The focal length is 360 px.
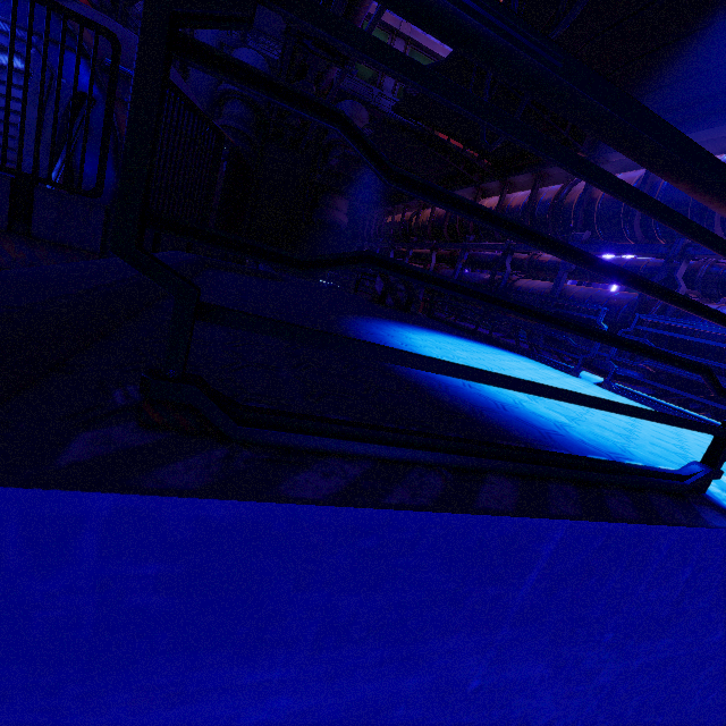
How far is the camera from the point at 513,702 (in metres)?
1.42

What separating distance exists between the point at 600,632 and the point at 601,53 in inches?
358

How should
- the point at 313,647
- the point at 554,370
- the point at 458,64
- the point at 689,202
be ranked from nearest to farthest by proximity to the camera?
the point at 313,647, the point at 554,370, the point at 689,202, the point at 458,64

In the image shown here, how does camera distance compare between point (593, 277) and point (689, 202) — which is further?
point (593, 277)

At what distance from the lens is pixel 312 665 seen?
102 centimetres

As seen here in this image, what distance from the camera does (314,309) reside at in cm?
461

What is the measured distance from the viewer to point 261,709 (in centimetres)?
102

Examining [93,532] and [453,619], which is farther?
[453,619]

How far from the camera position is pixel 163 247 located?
18.8 ft

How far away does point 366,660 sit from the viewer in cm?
109

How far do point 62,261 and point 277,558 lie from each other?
16.9 ft

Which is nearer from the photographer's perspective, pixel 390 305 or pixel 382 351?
pixel 382 351

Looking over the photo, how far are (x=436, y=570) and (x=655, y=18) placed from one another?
8645 mm

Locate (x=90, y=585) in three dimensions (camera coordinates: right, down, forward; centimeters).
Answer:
(-57, 47, 76)

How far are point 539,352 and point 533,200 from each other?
182 inches

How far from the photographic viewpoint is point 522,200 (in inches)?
458

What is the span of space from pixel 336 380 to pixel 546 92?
139 centimetres

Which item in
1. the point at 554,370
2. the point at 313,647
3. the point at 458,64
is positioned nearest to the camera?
the point at 313,647

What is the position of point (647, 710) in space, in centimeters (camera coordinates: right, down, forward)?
(144, 176, 184)

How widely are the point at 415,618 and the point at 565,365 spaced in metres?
7.00

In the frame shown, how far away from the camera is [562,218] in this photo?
10086mm

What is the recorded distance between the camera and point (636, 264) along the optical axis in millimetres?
8664

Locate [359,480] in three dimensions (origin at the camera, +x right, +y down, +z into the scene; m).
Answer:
(-0.01, 0.33, 1.03)
